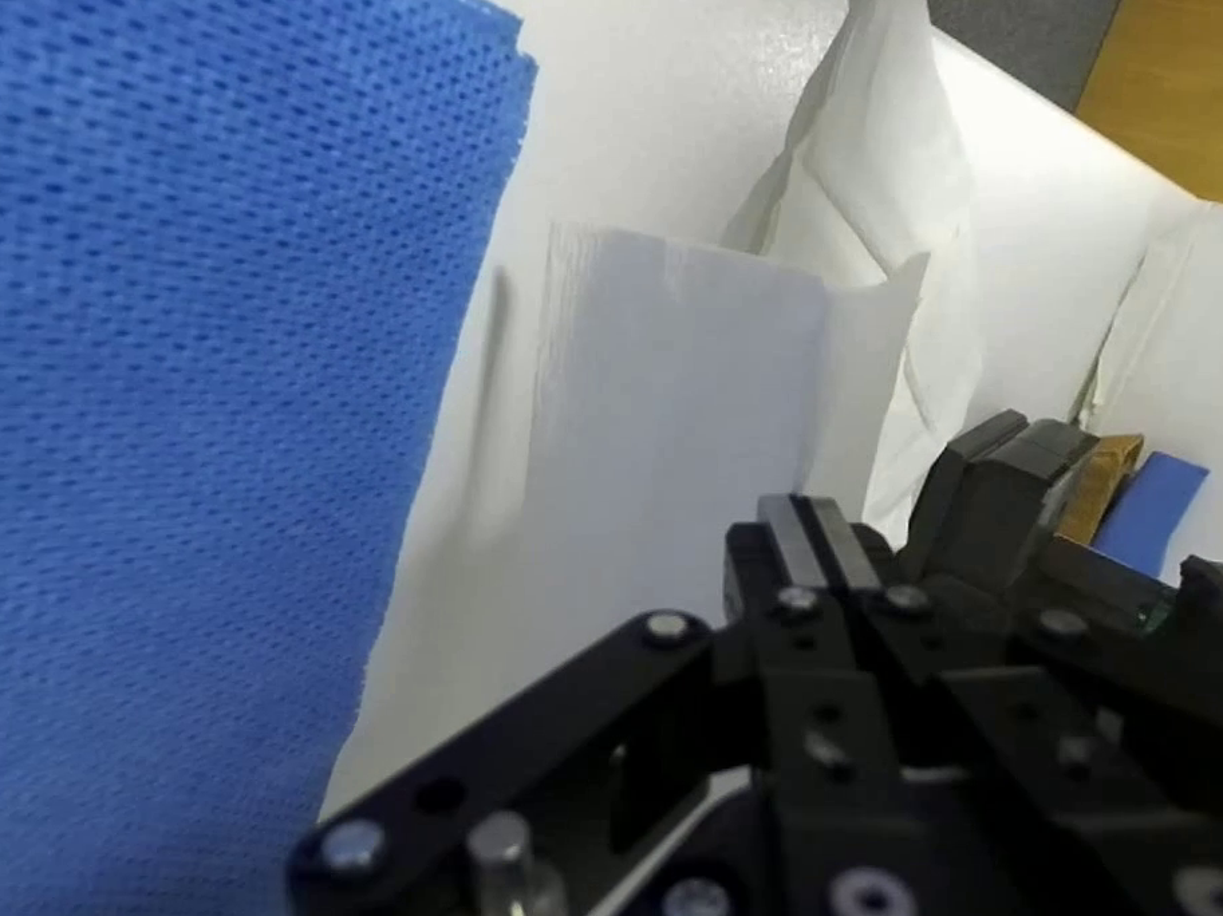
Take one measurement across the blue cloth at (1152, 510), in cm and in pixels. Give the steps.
Physical size ≈ 9.7 cm
Endpoints: (1120, 495), (1178, 523)
Size in pixels = √((1178 − 1120)² + (523 − 495)²) = 64 px
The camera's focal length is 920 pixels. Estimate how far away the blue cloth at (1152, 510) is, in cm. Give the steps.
Depth = focal length × physical size / size in pixels = 920 × 9.7 / 64 = 139.4 cm
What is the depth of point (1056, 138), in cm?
54.6
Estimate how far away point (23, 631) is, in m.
0.155
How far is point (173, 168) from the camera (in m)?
0.144
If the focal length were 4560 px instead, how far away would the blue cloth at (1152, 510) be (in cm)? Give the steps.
Depth = focal length × physical size / size in pixels = 4560 × 9.7 / 64 = 691.1 cm
